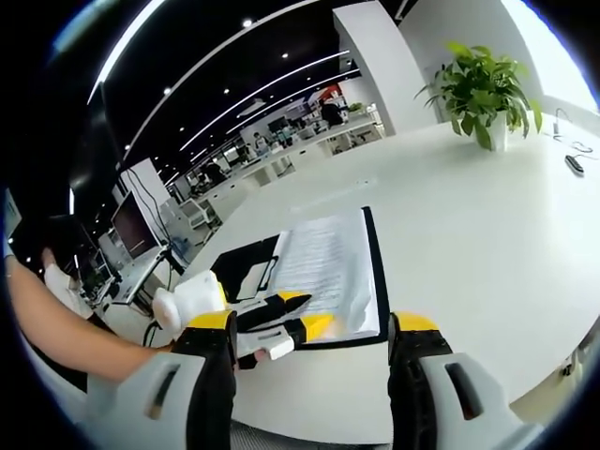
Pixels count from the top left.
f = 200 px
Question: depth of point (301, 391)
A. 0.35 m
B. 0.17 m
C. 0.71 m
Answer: B

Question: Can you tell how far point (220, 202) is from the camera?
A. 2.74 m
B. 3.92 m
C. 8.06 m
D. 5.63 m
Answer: A

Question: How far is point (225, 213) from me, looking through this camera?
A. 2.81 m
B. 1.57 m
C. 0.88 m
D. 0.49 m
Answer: A

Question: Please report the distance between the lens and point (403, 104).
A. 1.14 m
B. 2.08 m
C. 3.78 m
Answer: B

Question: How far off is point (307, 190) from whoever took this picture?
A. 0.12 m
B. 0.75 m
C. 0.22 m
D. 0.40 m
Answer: B

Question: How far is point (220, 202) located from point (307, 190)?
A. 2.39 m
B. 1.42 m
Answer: A

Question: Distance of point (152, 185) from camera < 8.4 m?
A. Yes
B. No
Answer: A

